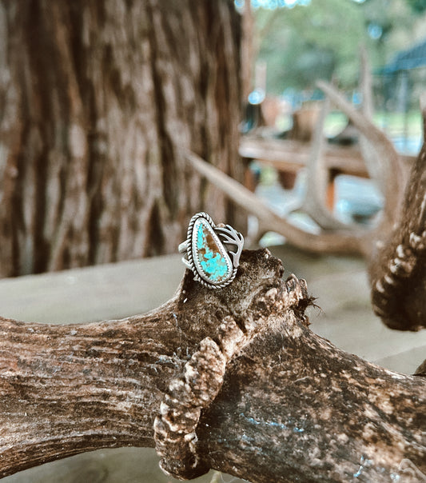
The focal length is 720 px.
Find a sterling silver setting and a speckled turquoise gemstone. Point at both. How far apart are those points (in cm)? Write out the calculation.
Sterling silver setting: at (220, 246), depth: about 25.0 cm
Speckled turquoise gemstone: at (209, 253), depth: about 24.7 cm
Gap across the image: about 0.5 cm
Depth gap = 25.0 - 24.7 = 0.3 cm
Straight-line distance = sqrt(gap across the image^2 + depth gap^2) = sqrt(0.5^2 + 0.3^2) = 0.6 cm
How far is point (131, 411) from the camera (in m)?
0.23
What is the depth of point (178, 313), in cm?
24.5
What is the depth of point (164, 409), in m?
0.22
